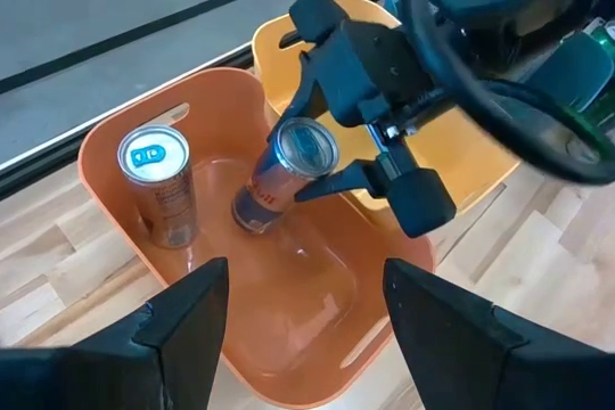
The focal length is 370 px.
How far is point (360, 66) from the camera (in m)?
0.188
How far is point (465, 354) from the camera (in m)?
0.068
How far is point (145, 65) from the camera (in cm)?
159.5
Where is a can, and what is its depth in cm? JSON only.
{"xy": [153, 153], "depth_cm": 27.7}
